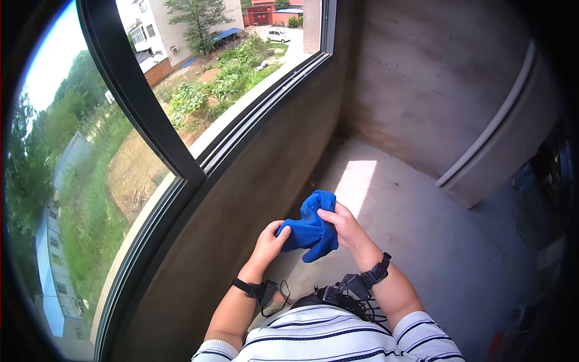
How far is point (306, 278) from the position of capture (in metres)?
1.309

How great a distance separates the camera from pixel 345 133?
1.870 meters

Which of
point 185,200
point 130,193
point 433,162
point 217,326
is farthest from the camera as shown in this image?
point 130,193

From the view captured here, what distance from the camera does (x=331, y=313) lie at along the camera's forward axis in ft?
1.142

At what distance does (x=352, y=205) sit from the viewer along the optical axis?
60.02 inches

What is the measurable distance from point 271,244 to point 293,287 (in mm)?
1053

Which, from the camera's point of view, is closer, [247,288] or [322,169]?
[247,288]

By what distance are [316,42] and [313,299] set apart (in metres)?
1.226

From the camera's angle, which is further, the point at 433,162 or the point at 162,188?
the point at 433,162

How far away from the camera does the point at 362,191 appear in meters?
1.614

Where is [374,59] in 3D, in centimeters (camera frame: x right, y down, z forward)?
(66.4, -96.9, 108.0)

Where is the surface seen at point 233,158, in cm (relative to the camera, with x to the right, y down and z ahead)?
(-16.9, -8.2, 55.5)

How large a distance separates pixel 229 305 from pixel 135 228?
410mm

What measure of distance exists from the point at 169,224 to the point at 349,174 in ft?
5.139

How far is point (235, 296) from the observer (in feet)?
1.138

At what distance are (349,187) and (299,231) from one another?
1287 mm

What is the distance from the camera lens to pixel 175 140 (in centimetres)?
33.8

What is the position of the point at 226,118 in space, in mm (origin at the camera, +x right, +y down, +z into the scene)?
(-213, -229, 593)

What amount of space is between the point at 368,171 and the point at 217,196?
1550mm

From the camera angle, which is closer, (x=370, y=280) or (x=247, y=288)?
(x=370, y=280)

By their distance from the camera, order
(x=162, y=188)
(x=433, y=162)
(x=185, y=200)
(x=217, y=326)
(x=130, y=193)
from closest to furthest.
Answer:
(x=217, y=326)
(x=185, y=200)
(x=162, y=188)
(x=433, y=162)
(x=130, y=193)

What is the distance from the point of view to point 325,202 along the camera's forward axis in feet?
1.281

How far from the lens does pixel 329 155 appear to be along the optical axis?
5.917ft
